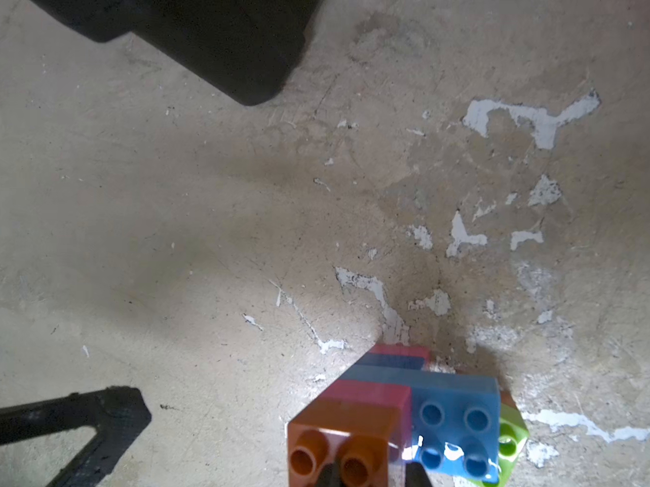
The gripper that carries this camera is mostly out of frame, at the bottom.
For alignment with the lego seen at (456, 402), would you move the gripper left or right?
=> right
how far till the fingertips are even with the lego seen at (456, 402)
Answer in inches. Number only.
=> 1.2
